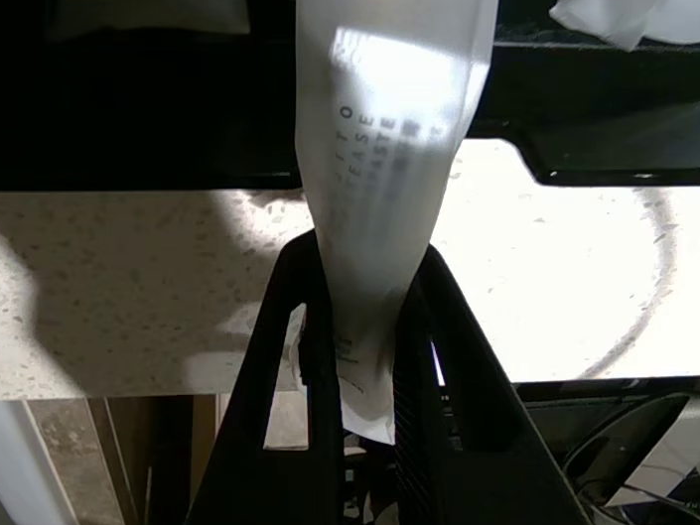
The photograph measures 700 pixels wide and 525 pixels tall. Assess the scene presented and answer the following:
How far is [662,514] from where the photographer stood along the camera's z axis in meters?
0.530

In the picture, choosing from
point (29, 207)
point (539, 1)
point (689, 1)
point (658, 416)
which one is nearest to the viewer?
point (689, 1)

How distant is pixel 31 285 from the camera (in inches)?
7.45

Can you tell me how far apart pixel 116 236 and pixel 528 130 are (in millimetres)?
115

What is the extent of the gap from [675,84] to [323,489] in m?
0.126

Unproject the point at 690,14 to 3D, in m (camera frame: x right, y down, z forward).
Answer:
(0.056, -0.041, 0.112)

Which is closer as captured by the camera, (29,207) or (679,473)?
(29,207)

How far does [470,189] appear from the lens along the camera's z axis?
0.190m

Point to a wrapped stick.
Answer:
(388,117)

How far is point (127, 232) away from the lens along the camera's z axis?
181 millimetres

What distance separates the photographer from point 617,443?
0.444m

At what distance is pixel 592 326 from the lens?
24.3 centimetres

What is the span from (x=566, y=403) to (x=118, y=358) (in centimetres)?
29.1

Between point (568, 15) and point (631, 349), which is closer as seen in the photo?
point (568, 15)

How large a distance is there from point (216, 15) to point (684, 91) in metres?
0.105

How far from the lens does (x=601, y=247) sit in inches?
8.47

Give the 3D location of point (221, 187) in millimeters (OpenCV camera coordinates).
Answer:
(-24, -14, 116)

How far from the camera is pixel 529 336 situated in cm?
24.4
